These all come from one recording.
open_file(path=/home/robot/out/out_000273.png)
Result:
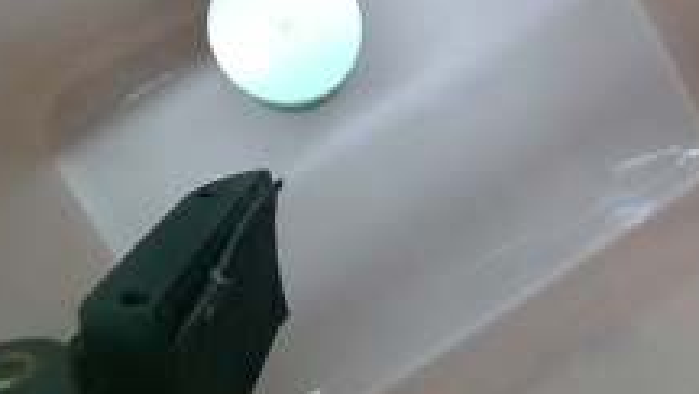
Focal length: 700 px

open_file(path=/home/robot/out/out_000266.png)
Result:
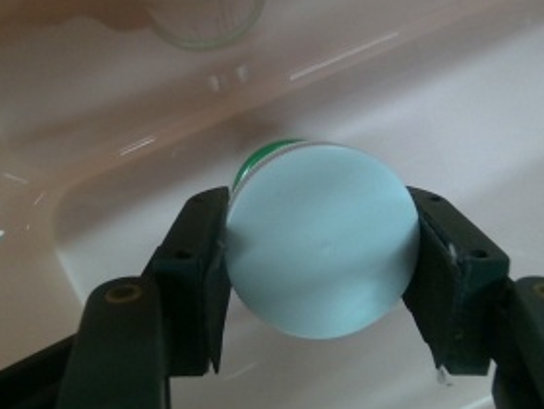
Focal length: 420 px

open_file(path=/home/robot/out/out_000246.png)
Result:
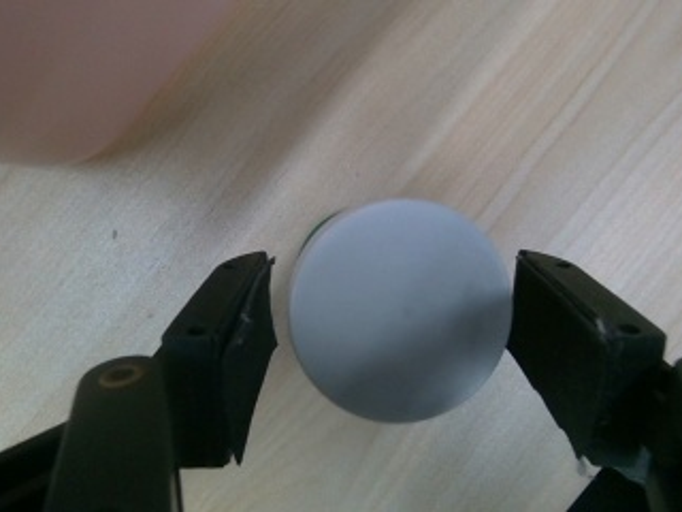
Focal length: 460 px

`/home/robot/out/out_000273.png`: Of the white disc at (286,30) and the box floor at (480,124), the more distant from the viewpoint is the box floor.
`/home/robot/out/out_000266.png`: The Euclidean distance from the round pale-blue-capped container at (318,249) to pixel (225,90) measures 8 cm.
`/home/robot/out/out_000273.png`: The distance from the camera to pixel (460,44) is 24 cm.
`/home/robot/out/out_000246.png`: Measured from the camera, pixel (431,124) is 13 cm away.
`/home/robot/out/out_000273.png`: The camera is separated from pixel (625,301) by 22 cm.
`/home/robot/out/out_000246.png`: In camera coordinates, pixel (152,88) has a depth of 12 cm.
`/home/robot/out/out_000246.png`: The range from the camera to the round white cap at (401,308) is 8 cm.
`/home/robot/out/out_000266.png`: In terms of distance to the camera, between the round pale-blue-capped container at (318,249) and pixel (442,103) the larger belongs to pixel (442,103).
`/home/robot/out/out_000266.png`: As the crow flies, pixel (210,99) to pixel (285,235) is 8 cm.
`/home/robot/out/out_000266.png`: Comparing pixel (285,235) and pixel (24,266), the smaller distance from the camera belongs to pixel (285,235).
